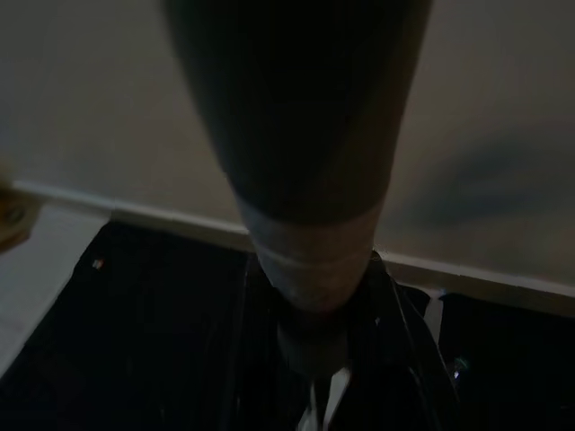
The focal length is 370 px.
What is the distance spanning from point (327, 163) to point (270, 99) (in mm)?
23

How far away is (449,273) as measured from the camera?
0.629 m

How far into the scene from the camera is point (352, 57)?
9.5 centimetres

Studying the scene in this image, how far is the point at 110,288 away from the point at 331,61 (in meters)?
0.896

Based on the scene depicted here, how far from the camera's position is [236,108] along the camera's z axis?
107 millimetres

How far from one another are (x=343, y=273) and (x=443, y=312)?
0.668 m

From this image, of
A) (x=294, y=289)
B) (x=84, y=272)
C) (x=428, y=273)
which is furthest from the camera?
(x=84, y=272)

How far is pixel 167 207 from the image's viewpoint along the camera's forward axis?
813mm

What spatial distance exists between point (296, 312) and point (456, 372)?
64.2 centimetres

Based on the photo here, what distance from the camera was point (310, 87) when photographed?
0.313 ft

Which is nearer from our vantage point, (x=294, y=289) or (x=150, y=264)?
(x=294, y=289)

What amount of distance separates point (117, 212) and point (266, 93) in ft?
3.043

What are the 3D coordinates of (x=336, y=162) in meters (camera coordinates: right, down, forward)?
(0.013, -0.014, 0.101)

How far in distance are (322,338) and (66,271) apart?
1.007 meters

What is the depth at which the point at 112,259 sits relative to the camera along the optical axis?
0.897 metres

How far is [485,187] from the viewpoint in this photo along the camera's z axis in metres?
0.454

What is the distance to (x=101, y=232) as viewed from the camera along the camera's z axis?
3.136 feet

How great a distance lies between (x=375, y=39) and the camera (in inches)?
3.91

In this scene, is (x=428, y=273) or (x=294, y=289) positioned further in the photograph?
(x=428, y=273)

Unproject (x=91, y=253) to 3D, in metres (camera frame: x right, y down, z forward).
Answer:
(-0.499, 0.098, 0.923)

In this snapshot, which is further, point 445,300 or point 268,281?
point 445,300

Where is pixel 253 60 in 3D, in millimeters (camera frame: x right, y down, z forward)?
(-9, -40, 96)

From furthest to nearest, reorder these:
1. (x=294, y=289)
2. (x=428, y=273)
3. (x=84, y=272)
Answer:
(x=84, y=272)
(x=428, y=273)
(x=294, y=289)
